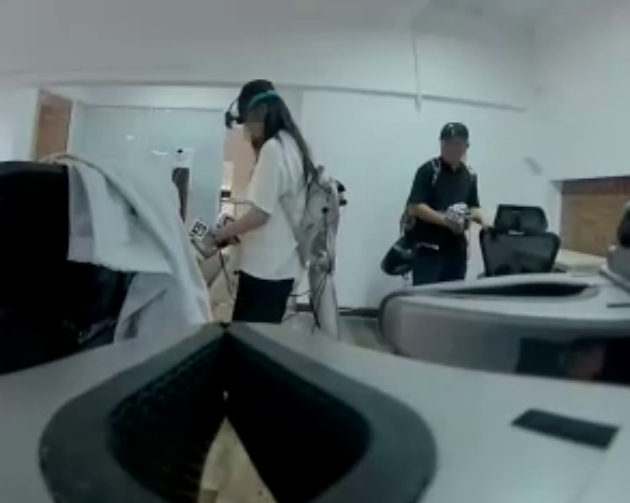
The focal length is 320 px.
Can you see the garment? yes
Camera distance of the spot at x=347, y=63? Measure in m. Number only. 2.84
